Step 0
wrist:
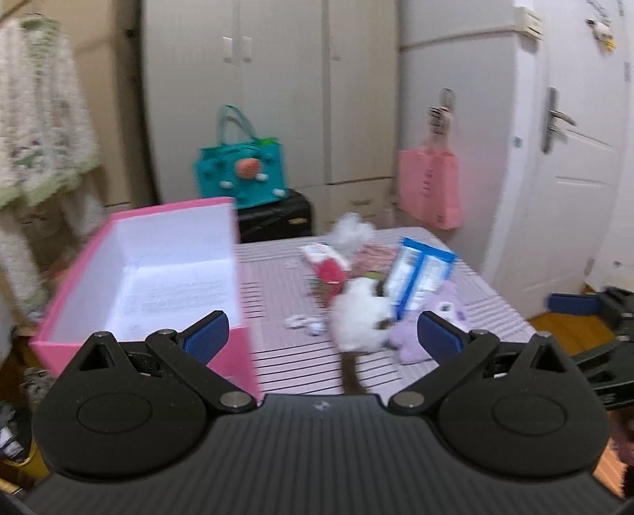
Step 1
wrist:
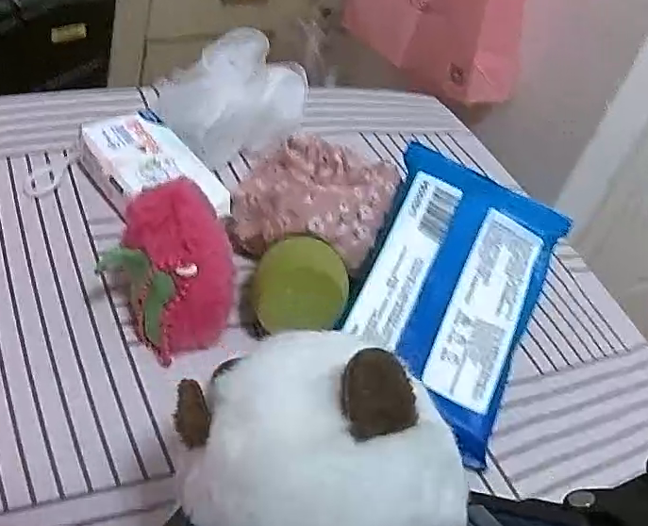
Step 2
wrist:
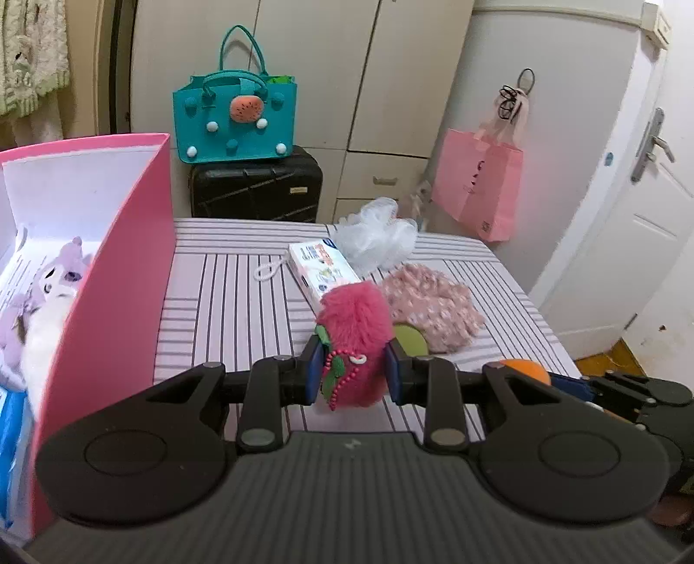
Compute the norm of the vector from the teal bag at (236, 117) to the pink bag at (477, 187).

They're about 65.9 centimetres apart.

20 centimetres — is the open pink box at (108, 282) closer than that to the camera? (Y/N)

Y

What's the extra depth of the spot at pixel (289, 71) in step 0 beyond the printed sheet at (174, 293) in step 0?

Roughly 60.0 centimetres farther from the camera.

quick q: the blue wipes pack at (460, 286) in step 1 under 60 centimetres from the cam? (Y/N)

Y

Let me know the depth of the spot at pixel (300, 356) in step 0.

Roughly 31.4 centimetres from the viewpoint.

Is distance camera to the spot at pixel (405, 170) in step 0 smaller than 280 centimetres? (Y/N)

Y

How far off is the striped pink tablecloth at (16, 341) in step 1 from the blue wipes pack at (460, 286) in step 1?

The distance is about 18.6 centimetres.

